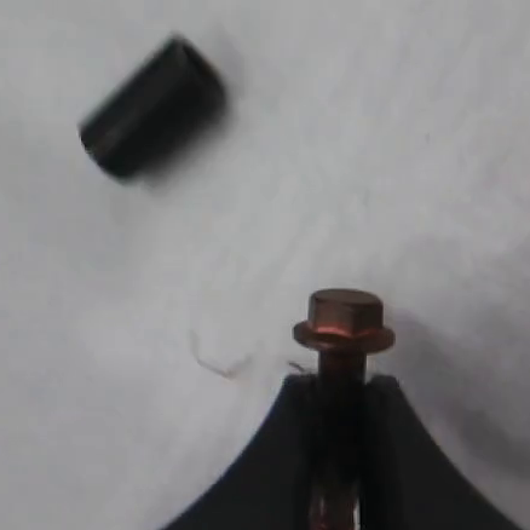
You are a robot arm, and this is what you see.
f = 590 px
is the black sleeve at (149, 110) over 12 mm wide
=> Yep.
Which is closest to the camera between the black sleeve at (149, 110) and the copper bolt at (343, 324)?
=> The copper bolt.
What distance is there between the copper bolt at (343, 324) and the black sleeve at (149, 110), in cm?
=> 6.9 cm.
